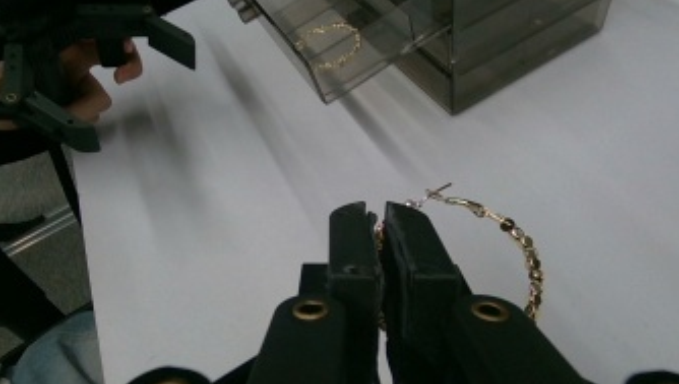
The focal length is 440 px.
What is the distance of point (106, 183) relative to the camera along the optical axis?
0.363m

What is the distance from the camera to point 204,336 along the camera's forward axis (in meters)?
0.262

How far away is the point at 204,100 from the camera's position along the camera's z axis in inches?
15.57

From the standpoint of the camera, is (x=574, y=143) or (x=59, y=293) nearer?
(x=574, y=143)

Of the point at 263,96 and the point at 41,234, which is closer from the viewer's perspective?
the point at 263,96

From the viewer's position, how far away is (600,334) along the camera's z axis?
21.3 centimetres

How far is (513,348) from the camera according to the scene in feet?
0.203

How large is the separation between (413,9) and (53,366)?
419 mm

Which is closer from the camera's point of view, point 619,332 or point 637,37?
point 619,332

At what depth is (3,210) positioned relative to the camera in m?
1.465

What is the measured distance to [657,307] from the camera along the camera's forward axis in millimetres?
214

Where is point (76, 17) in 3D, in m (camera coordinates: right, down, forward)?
(-0.177, -0.117, 0.294)

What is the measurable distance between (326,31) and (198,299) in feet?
0.862

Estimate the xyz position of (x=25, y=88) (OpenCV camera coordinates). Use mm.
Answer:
(-183, -60, 253)

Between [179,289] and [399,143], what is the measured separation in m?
0.179

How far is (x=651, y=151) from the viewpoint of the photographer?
0.264m

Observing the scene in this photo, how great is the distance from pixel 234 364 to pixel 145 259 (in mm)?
110
